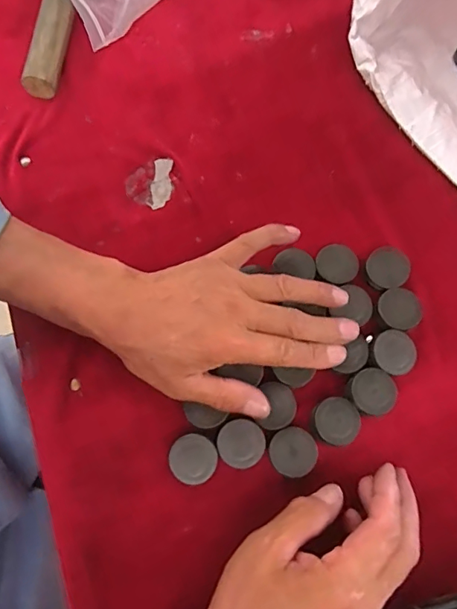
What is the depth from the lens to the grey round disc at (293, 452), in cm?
33.7
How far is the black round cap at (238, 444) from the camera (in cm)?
33.3
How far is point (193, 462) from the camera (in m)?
0.325
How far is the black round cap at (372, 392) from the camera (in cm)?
35.1
